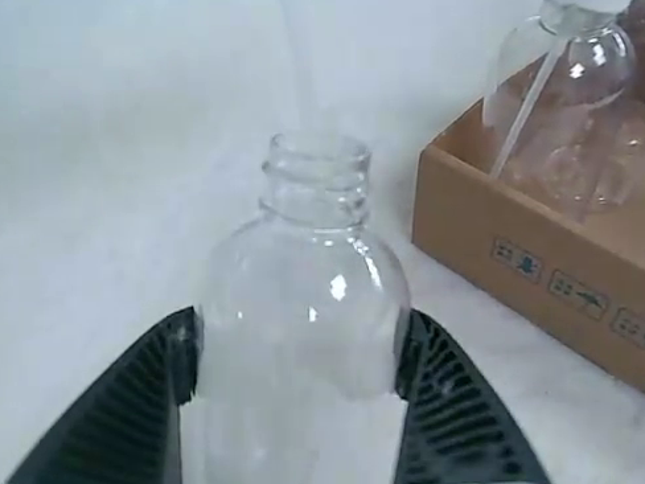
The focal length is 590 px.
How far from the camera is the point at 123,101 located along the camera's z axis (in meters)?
0.33

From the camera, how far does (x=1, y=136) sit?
1.044 feet

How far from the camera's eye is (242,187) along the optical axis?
0.932 feet

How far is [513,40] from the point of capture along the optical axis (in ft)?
0.60

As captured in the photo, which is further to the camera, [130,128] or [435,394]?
[130,128]

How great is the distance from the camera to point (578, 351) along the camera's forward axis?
0.21 m

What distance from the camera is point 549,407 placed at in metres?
0.21

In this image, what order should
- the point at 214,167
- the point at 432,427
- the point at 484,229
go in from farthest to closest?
the point at 214,167 > the point at 484,229 > the point at 432,427

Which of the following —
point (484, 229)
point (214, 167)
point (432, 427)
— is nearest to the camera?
point (432, 427)

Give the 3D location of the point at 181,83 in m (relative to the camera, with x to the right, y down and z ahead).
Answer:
(-0.081, -0.091, 0.342)

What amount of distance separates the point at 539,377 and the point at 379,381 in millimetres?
109

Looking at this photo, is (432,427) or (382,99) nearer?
(432,427)

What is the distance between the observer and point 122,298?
24.5 centimetres

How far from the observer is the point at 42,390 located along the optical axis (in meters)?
0.22

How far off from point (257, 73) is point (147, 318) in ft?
0.56

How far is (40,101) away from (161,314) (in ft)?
0.58

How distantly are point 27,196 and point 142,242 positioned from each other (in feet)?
0.23

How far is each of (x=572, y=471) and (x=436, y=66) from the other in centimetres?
22.5

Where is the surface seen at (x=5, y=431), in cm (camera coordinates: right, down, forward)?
(-11.2, 6.7, 21.0)

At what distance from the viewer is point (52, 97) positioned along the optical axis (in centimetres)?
34.0

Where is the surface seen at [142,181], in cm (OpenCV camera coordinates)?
(-8.9, -3.0, 29.0)

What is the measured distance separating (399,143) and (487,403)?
0.21m

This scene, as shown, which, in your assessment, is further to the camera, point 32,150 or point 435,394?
point 32,150
